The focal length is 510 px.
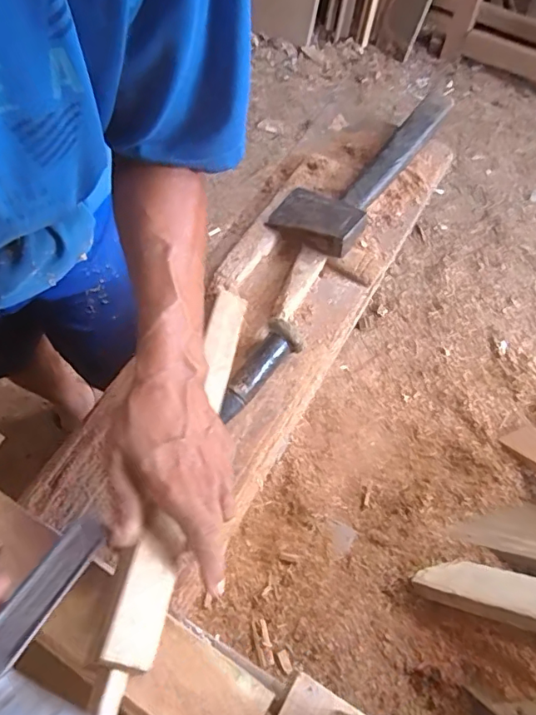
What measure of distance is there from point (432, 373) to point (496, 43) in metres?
1.23

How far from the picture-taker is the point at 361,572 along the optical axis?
1.01 metres

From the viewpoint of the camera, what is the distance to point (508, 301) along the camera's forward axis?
4.686 feet

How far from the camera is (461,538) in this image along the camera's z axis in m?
1.02

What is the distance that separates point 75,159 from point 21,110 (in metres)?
0.06

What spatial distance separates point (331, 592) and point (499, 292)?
94.1 cm

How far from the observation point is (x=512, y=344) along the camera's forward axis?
1368 mm

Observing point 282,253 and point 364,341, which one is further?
point 364,341

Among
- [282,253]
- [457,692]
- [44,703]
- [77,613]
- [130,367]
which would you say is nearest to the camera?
[44,703]

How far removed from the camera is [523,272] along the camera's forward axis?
147.8cm

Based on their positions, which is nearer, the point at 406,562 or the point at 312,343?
the point at 312,343

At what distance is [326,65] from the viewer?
1809mm

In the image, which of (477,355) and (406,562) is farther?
(477,355)

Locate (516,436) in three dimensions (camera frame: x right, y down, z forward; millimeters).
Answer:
(586, 187, 1209)

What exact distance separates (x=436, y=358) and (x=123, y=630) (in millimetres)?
1171

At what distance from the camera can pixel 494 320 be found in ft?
4.61

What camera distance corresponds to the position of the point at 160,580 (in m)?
0.37

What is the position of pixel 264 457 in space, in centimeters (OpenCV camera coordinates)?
(-0.4, 10.8, 55.4)

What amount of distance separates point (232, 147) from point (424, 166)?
0.42m

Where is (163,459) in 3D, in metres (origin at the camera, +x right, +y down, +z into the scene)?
(-0.076, 0.074, 0.372)

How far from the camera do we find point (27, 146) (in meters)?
0.32

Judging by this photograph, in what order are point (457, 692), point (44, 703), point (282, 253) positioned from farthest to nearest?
point (457, 692) → point (282, 253) → point (44, 703)

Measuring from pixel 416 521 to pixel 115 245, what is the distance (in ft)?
2.72
